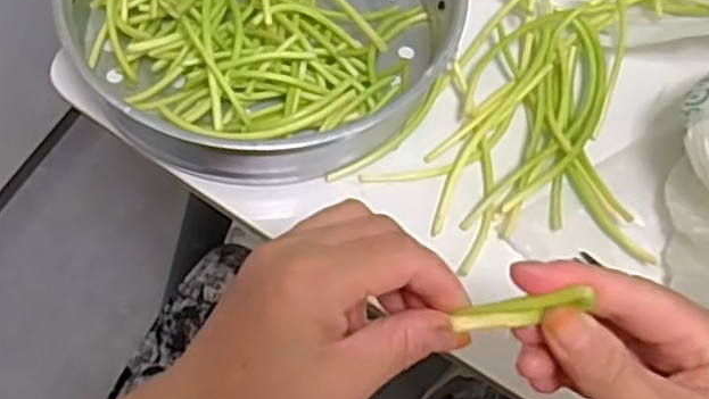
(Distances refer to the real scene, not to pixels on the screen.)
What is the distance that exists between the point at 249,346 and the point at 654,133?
14.05 inches

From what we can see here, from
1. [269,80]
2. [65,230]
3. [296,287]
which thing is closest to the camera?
[296,287]

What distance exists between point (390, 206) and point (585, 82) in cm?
16.6

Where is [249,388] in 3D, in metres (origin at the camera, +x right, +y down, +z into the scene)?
(-0.037, 0.064, 0.268)

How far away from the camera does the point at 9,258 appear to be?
3.961ft

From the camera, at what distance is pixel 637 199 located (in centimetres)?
49.9

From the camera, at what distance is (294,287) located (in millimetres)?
268

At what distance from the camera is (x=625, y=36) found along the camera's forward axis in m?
0.530

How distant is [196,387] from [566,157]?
0.300m

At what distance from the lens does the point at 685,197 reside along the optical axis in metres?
0.487

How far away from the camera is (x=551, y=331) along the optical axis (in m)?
0.287

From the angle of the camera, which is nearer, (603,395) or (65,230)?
(603,395)

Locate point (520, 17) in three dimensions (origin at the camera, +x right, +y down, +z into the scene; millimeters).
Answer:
(116, -130, 546)

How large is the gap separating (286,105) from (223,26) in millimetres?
74

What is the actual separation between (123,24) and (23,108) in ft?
2.257

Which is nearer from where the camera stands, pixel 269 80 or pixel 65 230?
pixel 269 80

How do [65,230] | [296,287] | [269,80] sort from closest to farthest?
1. [296,287]
2. [269,80]
3. [65,230]

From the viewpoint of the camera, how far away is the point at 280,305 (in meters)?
0.268

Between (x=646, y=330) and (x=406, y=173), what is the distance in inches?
8.88

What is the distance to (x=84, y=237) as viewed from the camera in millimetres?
1240

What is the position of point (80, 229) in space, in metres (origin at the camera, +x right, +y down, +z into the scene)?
(-0.460, 0.050, 1.244)

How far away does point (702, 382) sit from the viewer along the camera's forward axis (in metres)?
0.284
